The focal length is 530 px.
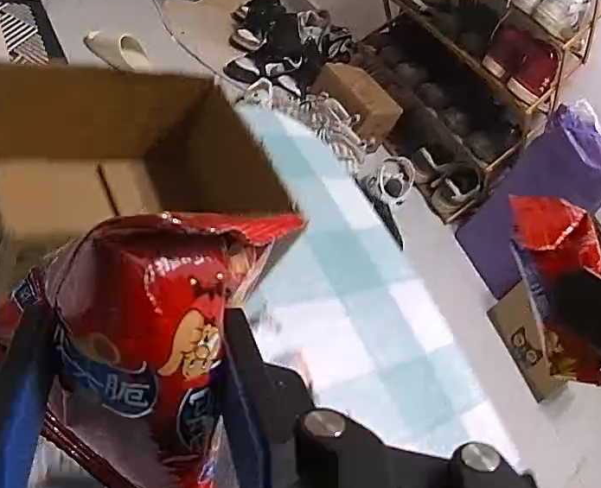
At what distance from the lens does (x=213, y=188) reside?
0.441 m

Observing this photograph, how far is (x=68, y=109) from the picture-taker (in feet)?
1.207

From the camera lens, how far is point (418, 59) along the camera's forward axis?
5.676ft

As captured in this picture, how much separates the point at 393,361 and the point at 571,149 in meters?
1.126

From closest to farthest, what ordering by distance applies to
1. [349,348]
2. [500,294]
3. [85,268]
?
[85,268] → [349,348] → [500,294]

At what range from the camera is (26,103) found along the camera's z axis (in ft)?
1.125

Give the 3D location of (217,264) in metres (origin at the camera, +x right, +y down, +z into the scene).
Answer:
(-0.016, 0.004, 0.105)

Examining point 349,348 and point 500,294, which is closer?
point 349,348

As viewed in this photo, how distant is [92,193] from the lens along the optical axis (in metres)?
0.409

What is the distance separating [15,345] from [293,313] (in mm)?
366

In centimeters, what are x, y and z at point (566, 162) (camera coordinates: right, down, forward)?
(75.4, -19.1, 133.5)

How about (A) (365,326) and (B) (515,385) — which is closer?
(A) (365,326)

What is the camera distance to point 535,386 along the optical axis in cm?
137.4

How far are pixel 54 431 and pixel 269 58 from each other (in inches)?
66.65

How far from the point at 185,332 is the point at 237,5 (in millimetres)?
2245

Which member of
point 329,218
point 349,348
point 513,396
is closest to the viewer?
point 349,348

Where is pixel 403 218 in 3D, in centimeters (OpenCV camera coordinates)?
(30.7, -6.8, 156.3)

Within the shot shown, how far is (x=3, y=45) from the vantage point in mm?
1161

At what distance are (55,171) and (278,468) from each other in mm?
391

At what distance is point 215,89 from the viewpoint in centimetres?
42.5

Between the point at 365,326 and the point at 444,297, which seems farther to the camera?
the point at 444,297

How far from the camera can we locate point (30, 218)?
36.0 centimetres

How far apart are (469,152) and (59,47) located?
1.241 m
